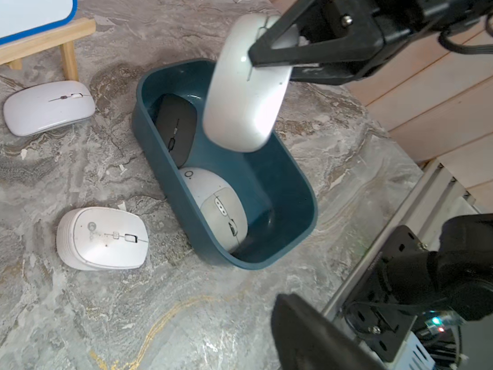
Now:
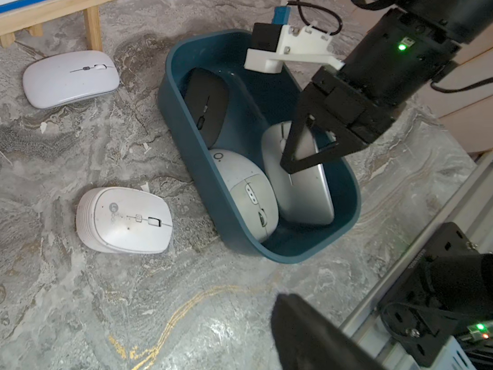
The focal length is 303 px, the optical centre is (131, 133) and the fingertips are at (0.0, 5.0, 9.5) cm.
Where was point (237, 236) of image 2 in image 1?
[208, 248]
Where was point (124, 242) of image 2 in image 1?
[103, 259]
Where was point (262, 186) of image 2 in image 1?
[230, 199]
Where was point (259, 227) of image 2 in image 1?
[230, 237]
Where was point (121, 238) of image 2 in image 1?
[100, 255]
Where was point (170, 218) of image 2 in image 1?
[146, 234]
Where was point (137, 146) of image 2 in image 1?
[113, 168]
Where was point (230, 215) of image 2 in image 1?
[200, 228]
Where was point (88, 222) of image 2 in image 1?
[68, 242]
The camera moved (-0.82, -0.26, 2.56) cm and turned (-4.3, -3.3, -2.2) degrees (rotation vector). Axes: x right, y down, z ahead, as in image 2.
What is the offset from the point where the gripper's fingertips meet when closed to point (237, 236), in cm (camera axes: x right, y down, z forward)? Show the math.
In image 1: (208, 248)
Lens distortion: small
Without the rotation = (208, 248) rotated by (4.3, 3.3, 2.2) degrees = (221, 227)
Parallax in x = 221 - 237 = -16 px
Pixels from centre = 221 - 131 = 90 px
Depth = (focal length * move right - pixels from centre * move ahead) / parallax = (303 * (-0.82) - 90 * 2.56) / (-16) = (-248.46 - 230.4) / (-16) = -478.86 / (-16) = 29.9 cm
Right of the camera ~ 10.5 cm
Down from the camera ~ 9.5 cm
Offset = (right, down, depth) - fingertips = (10.5, 9.5, 29.9) - (0.0, 5.0, 9.5) = (10.5, 4.5, 20.4) cm
Would the fingertips close on that exact spot? no
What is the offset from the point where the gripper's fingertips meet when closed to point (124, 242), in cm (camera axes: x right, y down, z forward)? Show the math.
In image 1: (103, 259)
Lens distortion: small, but non-square pixels can throw off triangulation
Estimated depth ~ 27.7 cm
Right of the camera ~ -0.6 cm
Down from the camera ~ 9.3 cm
Offset = (right, down, depth) - fingertips = (-0.6, 9.3, 27.7) - (0.0, 5.0, 9.5) = (-0.6, 4.3, 18.2) cm
Would the fingertips close on that exact spot? no
